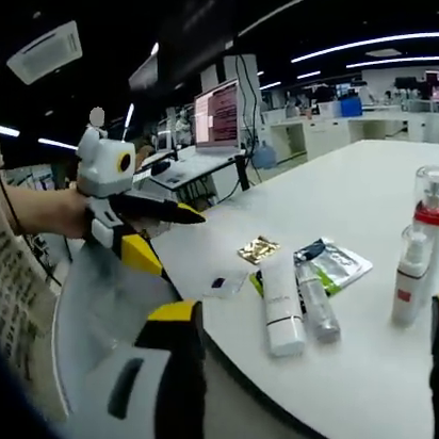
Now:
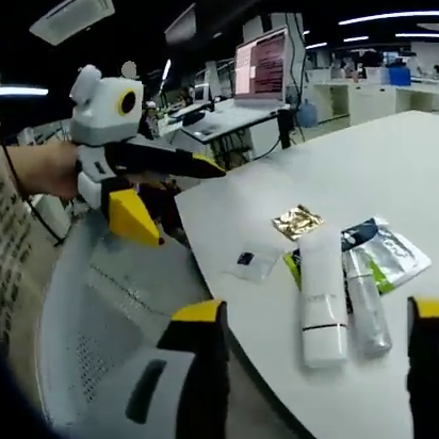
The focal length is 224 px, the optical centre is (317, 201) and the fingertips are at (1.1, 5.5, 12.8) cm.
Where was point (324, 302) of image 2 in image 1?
[281, 302]
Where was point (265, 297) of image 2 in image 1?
[236, 309]
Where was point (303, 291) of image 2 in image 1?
[265, 298]
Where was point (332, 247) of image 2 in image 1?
[287, 263]
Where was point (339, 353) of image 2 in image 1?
[295, 337]
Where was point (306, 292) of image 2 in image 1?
[267, 297]
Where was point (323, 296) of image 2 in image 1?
[280, 298]
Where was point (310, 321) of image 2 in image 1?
[271, 317]
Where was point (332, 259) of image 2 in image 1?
[286, 271]
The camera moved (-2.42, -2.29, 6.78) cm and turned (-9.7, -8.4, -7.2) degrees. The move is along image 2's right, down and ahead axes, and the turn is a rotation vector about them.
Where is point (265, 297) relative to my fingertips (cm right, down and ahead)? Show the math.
Same point in image 1: (236, 309)
Lens distortion: too large to triangulate
Estimated depth ≈ 24.1 cm
Right of the camera ≈ -6.1 cm
Down from the camera ≈ 11.3 cm
From the fingertips = (right, down, depth) - fingertips = (-6.1, 11.3, 24.1) - (1.1, 5.5, 12.8) = (-7.2, 5.8, 11.3) cm
Would closing now pinch that exact spot? no
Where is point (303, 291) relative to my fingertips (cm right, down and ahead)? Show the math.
Same point in image 1: (265, 298)
Lens distortion: too large to triangulate
Estimated depth ≈ 22.3 cm
Right of the camera ≈ -1.5 cm
Down from the camera ≈ 9.5 cm
From the fingertips = (right, down, depth) - fingertips = (-1.5, 9.5, 22.3) - (1.1, 5.5, 12.8) = (-2.6, 4.0, 9.5) cm
Would closing now pinch that exact spot? no
